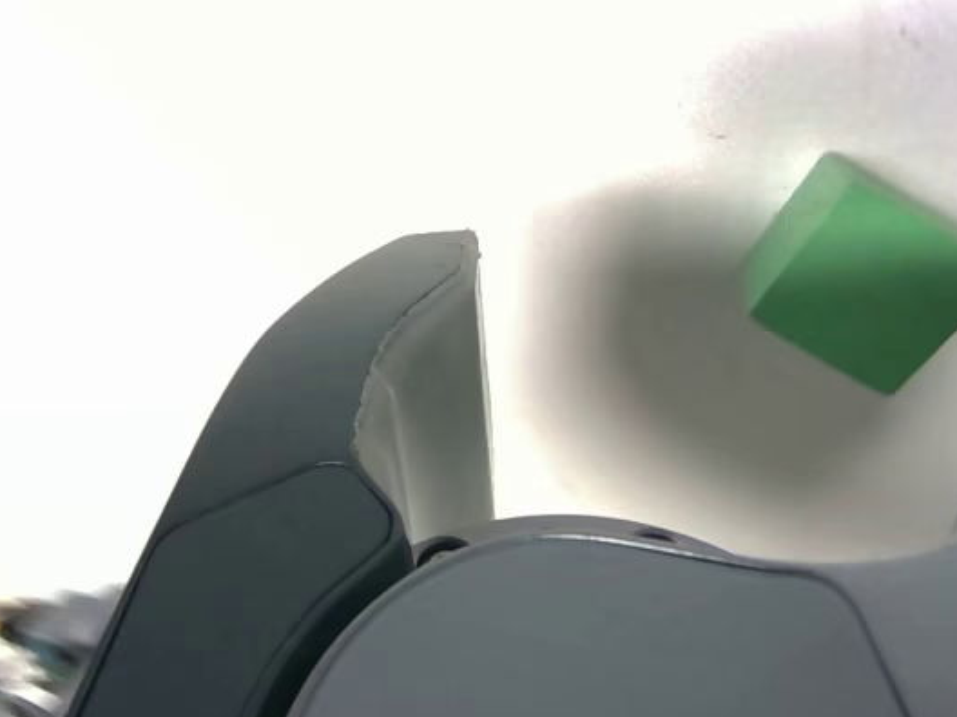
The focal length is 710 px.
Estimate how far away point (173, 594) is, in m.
0.066
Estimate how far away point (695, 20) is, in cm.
18.7
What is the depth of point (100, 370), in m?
0.311
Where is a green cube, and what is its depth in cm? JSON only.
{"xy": [872, 276], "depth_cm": 16.3}
